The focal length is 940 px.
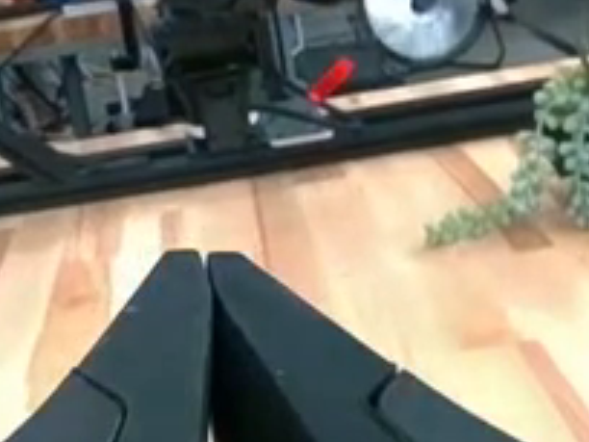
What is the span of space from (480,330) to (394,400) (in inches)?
17.30

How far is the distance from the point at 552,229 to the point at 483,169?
121 millimetres

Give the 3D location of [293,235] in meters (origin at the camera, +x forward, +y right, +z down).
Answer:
(0.641, -0.003, 0.009)

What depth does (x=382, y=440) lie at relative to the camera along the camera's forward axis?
0.068 m

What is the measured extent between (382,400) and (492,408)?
1.251ft

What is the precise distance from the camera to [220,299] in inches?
3.67

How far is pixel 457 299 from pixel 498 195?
0.145m

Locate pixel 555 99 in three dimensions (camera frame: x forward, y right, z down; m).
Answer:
(0.600, 0.156, -0.075)

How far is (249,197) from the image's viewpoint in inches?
28.11

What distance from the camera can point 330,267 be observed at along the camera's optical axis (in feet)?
1.930

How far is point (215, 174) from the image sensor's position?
75.2cm

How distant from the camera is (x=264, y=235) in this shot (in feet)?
2.124

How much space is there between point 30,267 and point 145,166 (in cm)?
14.9

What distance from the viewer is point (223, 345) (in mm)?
89

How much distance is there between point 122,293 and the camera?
0.591 meters

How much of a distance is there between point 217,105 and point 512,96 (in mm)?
243

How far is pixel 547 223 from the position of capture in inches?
23.89

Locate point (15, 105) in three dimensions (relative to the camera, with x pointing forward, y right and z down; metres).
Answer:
(1.757, -0.541, -0.223)
